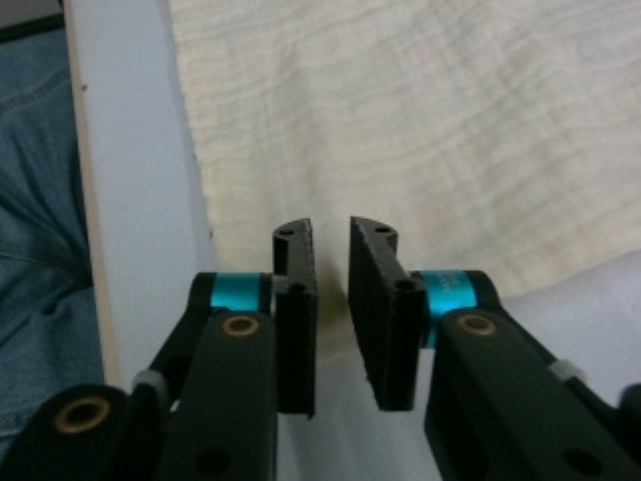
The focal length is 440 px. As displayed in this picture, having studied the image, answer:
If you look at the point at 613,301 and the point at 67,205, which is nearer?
the point at 613,301

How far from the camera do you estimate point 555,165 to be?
0.463 ft

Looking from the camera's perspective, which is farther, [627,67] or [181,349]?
[627,67]

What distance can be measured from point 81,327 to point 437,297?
0.22m

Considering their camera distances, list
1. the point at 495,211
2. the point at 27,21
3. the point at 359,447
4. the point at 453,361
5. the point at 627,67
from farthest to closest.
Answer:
1. the point at 27,21
2. the point at 627,67
3. the point at 495,211
4. the point at 359,447
5. the point at 453,361

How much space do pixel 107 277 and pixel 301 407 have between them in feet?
0.28

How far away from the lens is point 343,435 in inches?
4.20

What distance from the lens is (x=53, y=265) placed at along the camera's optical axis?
0.27 meters

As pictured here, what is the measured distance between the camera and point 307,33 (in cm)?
18.0

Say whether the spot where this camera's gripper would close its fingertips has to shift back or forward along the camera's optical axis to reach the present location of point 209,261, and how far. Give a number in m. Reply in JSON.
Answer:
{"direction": "forward", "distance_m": 0.019}

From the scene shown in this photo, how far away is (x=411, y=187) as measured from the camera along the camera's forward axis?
0.14m

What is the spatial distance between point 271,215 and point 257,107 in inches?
1.92

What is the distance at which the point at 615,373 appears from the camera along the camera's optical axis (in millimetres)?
111

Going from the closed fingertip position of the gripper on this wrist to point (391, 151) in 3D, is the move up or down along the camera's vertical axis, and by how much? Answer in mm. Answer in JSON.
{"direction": "up", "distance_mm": 36}

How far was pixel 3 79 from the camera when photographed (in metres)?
0.29

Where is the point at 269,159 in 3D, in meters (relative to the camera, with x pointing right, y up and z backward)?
(-0.018, 0.028, -0.149)

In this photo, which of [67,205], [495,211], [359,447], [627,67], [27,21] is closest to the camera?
[359,447]

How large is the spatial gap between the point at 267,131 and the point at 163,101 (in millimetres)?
47

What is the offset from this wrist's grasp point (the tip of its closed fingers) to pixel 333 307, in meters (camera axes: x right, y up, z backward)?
(0.004, -0.012, -0.005)

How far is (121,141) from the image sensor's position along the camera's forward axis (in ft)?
0.52

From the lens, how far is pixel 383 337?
0.08 m

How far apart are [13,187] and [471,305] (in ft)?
1.00

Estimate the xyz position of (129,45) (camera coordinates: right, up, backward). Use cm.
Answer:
(-8.5, 8.7, -18.6)

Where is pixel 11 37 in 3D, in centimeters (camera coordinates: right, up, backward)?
(-92.4, 60.8, -121.9)

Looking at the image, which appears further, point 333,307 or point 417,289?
point 333,307

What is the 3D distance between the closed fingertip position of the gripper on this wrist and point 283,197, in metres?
0.04
